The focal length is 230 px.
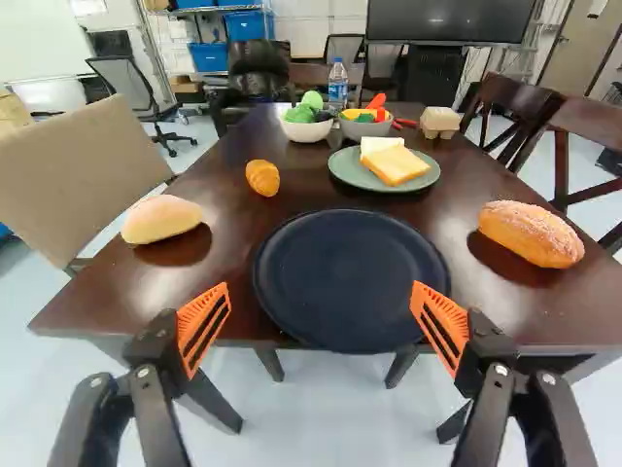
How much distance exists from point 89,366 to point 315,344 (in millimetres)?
1173

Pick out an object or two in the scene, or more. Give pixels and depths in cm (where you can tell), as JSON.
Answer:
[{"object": "croissant", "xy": [263, 177], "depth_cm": 46.6}, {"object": "green plate", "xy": [423, 181], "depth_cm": 49.6}, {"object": "browned loaf", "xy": [532, 234], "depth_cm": 31.2}, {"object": "table", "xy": [293, 195], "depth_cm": 47.8}, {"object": "pale bun", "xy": [162, 219], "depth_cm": 34.4}, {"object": "clear bottle", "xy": [337, 87]}]

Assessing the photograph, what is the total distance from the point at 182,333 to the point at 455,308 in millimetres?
159

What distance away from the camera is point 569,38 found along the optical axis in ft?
9.743

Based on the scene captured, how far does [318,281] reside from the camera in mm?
304

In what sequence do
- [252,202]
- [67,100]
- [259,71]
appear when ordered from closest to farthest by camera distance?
[252,202] → [259,71] → [67,100]

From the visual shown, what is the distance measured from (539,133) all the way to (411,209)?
58.5 cm

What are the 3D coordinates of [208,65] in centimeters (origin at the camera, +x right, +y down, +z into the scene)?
(-142.3, -226.2, 293.0)

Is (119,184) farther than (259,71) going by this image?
No

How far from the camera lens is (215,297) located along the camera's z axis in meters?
0.161

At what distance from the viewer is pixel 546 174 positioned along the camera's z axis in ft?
6.291

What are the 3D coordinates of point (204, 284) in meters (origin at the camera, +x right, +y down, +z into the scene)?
(-0.152, 0.054, 0.305)

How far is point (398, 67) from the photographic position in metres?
3.052

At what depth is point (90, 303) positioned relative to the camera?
0.283 m

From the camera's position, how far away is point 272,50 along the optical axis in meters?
2.412

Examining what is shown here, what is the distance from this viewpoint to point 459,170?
562mm

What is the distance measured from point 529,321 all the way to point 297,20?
423.9 centimetres

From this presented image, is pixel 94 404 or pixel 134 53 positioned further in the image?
pixel 134 53
